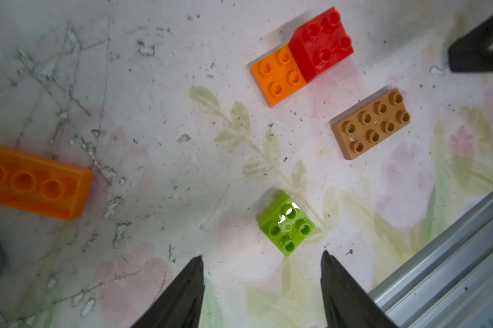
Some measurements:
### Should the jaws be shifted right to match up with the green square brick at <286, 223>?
Yes

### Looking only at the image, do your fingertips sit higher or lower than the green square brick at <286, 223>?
Lower

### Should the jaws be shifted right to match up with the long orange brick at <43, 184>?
No

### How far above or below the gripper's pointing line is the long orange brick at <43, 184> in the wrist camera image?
Up: 2.3 cm

